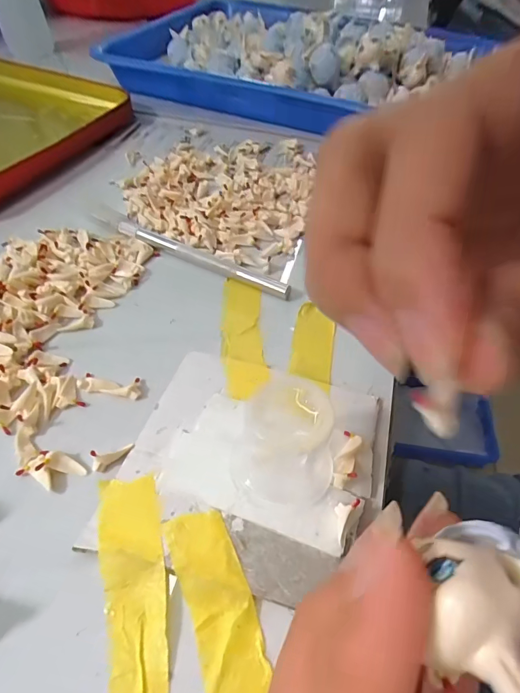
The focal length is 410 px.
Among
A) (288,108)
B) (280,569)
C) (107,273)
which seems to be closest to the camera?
(280,569)

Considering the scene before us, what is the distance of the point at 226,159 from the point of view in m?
0.325

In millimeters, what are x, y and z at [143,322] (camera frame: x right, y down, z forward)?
(-58, -10, 209)

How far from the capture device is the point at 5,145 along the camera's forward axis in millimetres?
361

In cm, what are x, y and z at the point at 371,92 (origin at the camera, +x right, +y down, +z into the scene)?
(8.8, -19.5, 34.9)

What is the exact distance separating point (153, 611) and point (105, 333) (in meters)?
0.130

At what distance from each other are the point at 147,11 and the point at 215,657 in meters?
0.678

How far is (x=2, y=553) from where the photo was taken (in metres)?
0.129

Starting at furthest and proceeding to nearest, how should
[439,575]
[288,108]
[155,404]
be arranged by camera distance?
[288,108] → [155,404] → [439,575]

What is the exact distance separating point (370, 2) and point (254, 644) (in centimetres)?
114.0

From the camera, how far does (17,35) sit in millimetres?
454

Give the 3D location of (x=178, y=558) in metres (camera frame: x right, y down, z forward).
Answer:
(-0.027, 0.069, 0.125)

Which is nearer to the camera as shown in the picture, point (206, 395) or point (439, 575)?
point (439, 575)

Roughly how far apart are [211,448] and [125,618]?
0.202 feet

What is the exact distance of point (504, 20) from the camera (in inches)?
43.36

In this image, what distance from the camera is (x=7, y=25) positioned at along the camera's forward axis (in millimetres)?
448

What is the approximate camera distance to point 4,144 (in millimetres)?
361

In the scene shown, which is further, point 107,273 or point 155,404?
point 107,273

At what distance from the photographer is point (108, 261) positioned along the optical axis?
234mm

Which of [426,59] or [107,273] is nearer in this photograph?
[107,273]

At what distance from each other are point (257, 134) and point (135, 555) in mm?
339

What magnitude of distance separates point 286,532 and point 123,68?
1.351 feet

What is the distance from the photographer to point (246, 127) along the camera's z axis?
371 mm
